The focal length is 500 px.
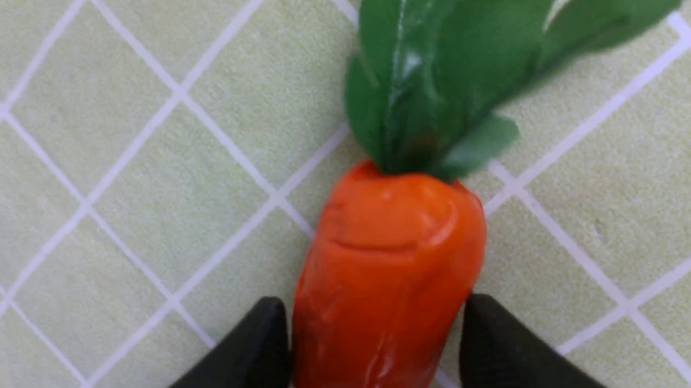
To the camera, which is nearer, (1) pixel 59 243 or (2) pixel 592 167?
(2) pixel 592 167

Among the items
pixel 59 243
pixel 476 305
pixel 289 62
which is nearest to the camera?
pixel 476 305

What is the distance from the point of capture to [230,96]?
0.131 meters

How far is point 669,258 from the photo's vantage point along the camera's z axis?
4.35 inches

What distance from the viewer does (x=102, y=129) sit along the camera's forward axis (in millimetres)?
142

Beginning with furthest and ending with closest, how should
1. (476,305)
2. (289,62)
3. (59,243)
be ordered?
1. (59,243)
2. (289,62)
3. (476,305)

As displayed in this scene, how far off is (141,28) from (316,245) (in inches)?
3.11

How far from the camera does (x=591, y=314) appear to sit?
0.117m

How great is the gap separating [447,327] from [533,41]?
0.205 feet

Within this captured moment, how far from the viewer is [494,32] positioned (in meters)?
0.102

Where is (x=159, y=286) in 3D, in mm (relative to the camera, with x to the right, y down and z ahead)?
(-54, 27, 145)

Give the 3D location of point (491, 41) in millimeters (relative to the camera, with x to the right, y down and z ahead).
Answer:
(30, -31, 102)

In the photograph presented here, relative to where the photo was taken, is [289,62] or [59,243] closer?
[289,62]

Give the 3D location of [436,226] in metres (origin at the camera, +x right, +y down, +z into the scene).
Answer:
(0.017, 0.006, 0.090)

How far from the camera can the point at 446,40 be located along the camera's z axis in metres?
0.101

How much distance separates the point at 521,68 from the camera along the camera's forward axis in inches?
4.17

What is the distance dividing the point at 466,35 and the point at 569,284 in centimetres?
6.3

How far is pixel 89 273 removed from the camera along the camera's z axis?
5.93 inches

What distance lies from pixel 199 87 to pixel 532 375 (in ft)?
0.341

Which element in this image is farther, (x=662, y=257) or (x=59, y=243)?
(x=59, y=243)

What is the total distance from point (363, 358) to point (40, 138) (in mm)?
116

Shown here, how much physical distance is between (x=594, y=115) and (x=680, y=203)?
1.07 inches

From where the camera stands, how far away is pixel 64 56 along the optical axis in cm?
14.1
